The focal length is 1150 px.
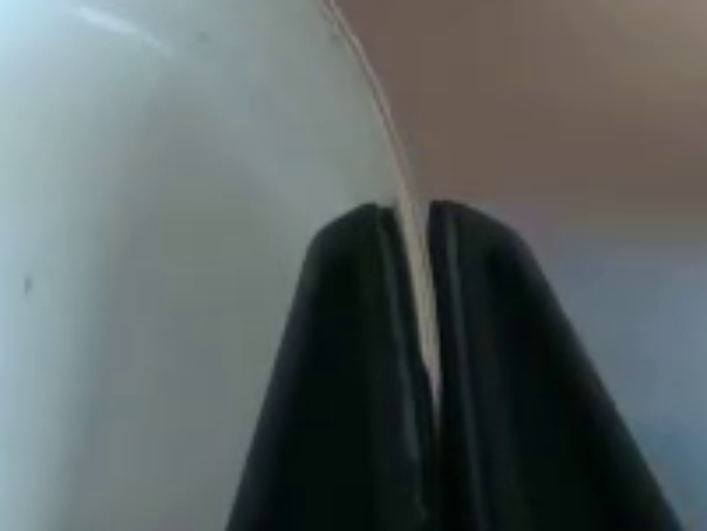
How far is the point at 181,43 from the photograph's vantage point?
0.495ft

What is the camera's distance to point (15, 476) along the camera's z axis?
154mm

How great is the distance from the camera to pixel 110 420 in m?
0.152

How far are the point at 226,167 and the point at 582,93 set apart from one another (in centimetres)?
7.1

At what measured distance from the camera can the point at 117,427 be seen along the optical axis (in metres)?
0.151

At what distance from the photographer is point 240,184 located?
0.148 meters

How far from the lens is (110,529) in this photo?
0.490ft

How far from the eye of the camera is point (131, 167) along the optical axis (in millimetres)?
154

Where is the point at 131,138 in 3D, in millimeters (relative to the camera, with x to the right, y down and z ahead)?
(-30, -17, 154)

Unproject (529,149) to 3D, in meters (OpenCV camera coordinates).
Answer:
(0.029, -0.019, 0.193)

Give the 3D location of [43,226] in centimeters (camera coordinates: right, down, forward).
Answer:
(-4.2, -0.5, 15.7)

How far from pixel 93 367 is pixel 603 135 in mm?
91

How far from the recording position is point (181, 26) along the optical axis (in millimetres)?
150

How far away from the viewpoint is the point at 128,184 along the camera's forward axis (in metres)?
0.154
